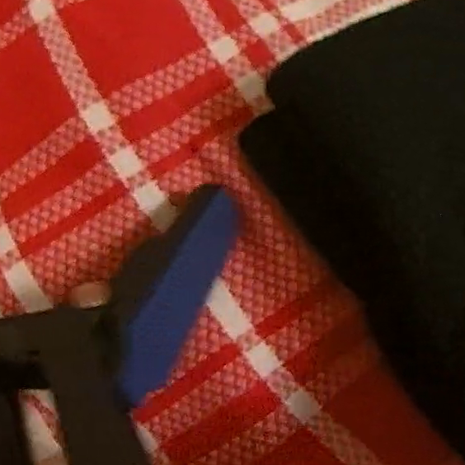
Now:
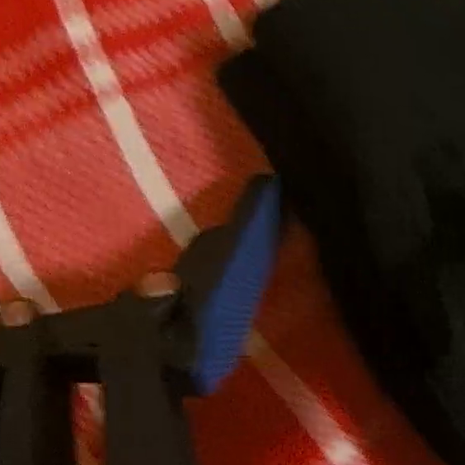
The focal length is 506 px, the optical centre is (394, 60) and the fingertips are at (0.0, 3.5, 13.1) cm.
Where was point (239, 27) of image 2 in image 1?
[260, 86]
